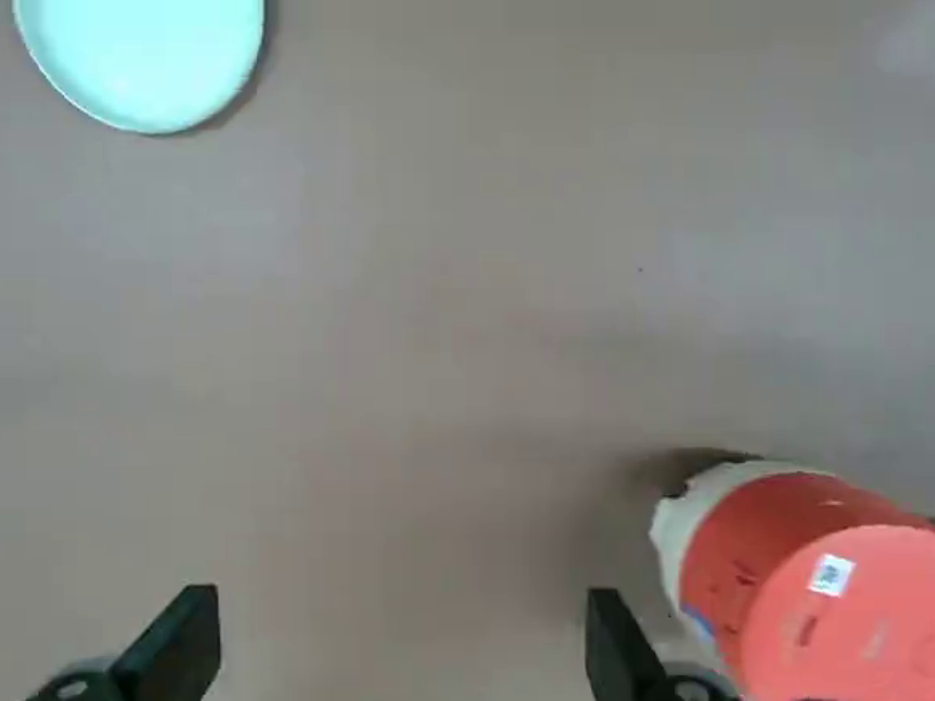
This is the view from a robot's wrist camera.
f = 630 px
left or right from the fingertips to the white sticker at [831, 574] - right
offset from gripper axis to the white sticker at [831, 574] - right 262 mm and down 99 mm
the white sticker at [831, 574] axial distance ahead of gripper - 244 mm
